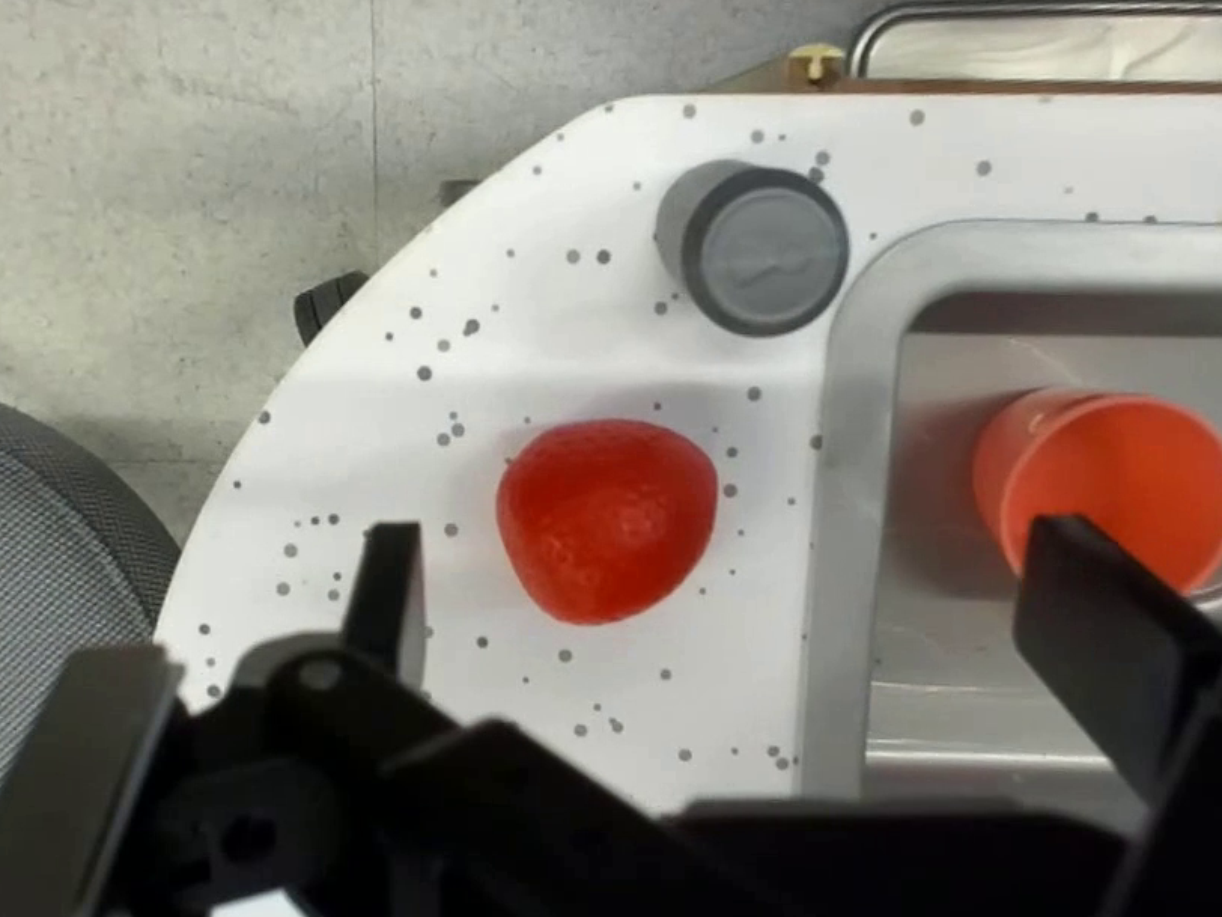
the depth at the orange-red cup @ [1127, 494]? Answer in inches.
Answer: The orange-red cup @ [1127, 494] sits about 11.4 inches away.
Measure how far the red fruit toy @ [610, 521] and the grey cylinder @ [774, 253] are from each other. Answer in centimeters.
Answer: Roughly 6.1 centimeters in a straight line.
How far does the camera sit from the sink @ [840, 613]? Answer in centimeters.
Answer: The depth is 24.5 centimeters.
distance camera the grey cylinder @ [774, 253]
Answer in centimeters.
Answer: Approximately 17.8 centimeters.
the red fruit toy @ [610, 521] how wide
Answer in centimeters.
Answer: I'd put it at 4.4 centimeters.
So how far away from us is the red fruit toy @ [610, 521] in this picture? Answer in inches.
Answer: About 8.3 inches.
